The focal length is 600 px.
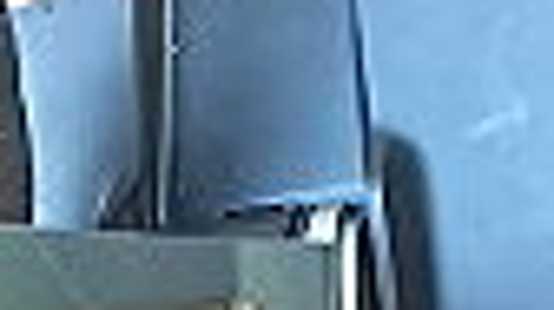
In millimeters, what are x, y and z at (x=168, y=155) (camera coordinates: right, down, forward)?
(-93, 1, 520)

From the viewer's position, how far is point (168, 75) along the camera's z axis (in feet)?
1.779

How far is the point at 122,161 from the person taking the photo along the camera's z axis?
0.511 metres

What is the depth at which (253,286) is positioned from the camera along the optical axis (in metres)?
0.263

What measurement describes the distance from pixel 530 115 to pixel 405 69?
91 millimetres

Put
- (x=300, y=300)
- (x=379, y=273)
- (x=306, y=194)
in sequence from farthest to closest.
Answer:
(x=306, y=194)
(x=379, y=273)
(x=300, y=300)

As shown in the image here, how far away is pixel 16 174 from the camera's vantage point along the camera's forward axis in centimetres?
32.0

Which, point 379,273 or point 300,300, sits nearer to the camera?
point 300,300

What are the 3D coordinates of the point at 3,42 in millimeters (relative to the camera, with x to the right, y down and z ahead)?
(-138, -56, 312)

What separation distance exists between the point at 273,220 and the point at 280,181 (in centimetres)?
11.6

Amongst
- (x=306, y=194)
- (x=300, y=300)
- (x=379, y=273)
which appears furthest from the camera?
(x=306, y=194)

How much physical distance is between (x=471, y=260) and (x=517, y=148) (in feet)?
0.261

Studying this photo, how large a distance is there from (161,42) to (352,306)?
329 mm

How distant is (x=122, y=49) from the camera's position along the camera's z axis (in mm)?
539

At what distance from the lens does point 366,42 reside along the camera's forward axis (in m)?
0.446

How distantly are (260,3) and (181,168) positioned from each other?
15.8 cm

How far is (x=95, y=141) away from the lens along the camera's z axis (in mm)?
524

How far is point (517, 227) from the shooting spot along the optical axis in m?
0.369

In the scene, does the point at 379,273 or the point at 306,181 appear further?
the point at 306,181

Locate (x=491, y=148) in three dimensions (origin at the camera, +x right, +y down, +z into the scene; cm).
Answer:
(14.0, -0.4, 38.8)

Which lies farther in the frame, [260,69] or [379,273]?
[260,69]

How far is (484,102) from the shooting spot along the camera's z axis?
39.9cm

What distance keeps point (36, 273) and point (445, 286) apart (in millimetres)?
274
